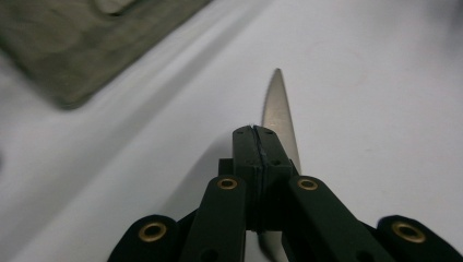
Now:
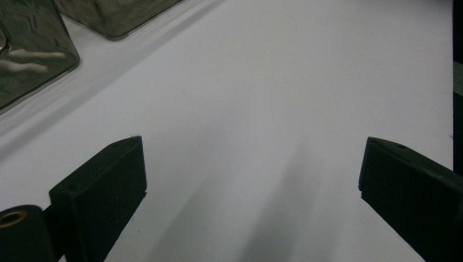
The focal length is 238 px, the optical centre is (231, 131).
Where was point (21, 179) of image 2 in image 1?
out of view
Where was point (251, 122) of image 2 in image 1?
out of view
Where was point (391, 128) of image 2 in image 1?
out of view
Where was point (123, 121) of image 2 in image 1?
out of view
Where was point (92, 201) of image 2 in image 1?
on the gripper
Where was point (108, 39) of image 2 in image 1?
[60, 108]
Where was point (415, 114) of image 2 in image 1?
out of view
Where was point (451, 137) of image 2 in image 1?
out of view
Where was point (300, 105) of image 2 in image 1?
hidden
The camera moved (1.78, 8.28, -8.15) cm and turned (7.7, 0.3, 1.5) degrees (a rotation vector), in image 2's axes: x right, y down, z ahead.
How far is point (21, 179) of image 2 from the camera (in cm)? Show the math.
In image 1: out of view, so can't triangulate
Depth ≈ 12.6 cm
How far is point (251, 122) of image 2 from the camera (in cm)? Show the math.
In image 1: out of view, so can't triangulate
Depth ≈ 16.4 cm
